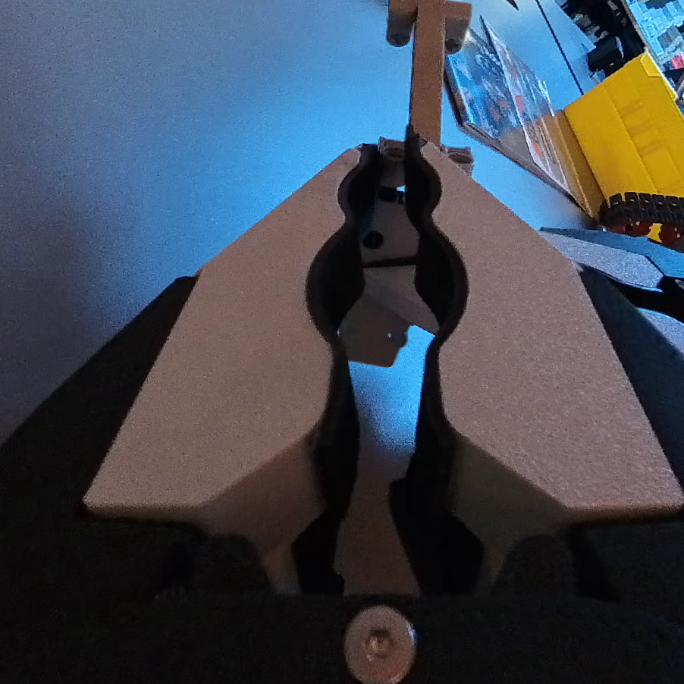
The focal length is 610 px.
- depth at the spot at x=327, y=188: 11.4 cm.
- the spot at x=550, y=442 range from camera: 7.2 cm.
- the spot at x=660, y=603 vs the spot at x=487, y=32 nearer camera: The spot at x=660, y=603.
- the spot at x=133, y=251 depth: 14.9 cm.
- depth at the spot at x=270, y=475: 7.3 cm.
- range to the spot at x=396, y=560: 18.6 cm.
